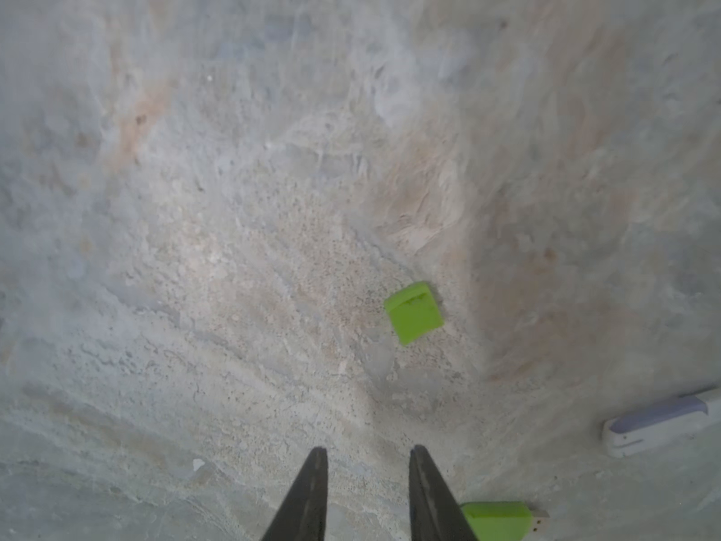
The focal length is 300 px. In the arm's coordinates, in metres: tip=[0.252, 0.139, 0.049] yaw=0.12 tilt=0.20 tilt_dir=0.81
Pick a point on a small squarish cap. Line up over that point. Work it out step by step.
Small squarish cap: at (414, 312)
Spot straight below the gripper: (355, 378)
Offset right in the image ≈ 0.022 m
Offset up in the image ≈ 0.033 m
Image right, in the arm's axes = (cos(yaw), sin(yaw)) = (cos(0.12), sin(0.12)) = (0.993, 0.120)
Image up, in the arm's axes = (-sin(yaw), cos(yaw)) = (-0.120, 0.993)
Move = offset right * image right + offset up * image up = 0.022 * (0.993, 0.120) + 0.033 * (-0.120, 0.993) = (0.018, 0.035) m
New position = tip + move = (0.252, 0.139) + (0.018, 0.035) = (0.270, 0.174) m
Length of the move = sqrt(0.018^2 + 0.035^2) = 0.039 m
Lined up to begin with (within 0.02 m)? 0.039 >= 0.02, so no
